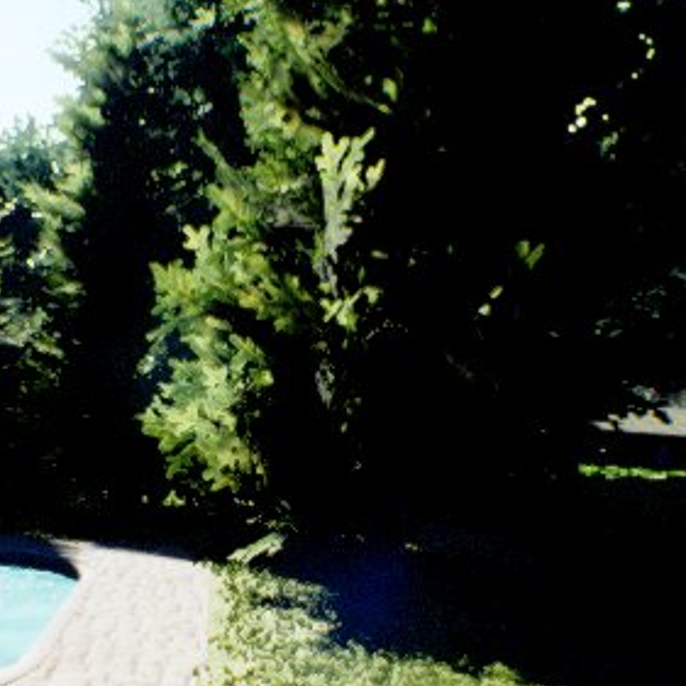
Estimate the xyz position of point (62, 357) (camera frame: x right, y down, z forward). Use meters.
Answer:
(-9.93, 0.60, 26.80)

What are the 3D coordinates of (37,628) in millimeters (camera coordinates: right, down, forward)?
(-7245, 6765, 16984)

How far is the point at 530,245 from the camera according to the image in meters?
16.5

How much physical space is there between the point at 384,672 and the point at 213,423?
5856mm

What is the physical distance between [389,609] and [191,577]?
4470mm

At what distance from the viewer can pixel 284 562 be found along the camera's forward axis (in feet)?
63.2

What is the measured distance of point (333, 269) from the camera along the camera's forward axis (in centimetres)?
1627

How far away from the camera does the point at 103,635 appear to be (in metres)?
11.6

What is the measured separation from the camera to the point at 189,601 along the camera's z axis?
14.4 meters

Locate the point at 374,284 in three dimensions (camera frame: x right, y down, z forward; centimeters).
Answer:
(54, -104, 1619)

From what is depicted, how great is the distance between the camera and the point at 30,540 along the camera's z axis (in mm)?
18793

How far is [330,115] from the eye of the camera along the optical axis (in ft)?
54.6

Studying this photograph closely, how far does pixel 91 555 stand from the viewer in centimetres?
1776

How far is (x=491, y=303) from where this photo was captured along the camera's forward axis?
14341 millimetres
